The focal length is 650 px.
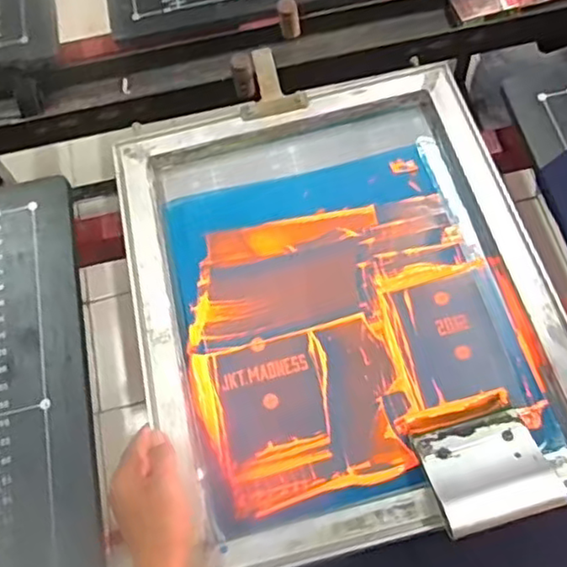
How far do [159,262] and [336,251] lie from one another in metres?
0.193

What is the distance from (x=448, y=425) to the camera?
58.8 cm

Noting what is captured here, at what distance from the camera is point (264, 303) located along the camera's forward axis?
27.41 inches

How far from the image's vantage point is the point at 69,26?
0.911 m

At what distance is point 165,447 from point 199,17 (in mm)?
603

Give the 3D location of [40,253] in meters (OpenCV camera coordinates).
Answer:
(-0.279, -0.034, 0.761)

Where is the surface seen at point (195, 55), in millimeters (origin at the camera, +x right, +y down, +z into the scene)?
(-115, -298, 866)

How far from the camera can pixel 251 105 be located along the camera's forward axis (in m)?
0.790

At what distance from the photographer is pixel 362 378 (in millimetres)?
639

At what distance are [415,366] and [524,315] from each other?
0.400 feet

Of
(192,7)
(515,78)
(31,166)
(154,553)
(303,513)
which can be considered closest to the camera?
(154,553)

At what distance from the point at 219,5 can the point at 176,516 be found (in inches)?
26.48

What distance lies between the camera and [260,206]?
754 millimetres

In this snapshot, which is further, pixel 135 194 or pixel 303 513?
pixel 135 194

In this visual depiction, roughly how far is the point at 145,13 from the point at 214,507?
66.4 cm

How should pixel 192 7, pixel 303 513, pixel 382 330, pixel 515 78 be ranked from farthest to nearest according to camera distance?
pixel 192 7 > pixel 515 78 > pixel 382 330 > pixel 303 513

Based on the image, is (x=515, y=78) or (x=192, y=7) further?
(x=192, y=7)

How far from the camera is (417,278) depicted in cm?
68.1

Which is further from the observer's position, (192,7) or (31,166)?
(31,166)

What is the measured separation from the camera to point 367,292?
679mm

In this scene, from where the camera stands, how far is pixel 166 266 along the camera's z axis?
2.352 ft

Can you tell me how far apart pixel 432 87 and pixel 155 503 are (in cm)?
55.5

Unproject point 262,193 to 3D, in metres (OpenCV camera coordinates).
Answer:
(-0.025, -0.106, 0.764)
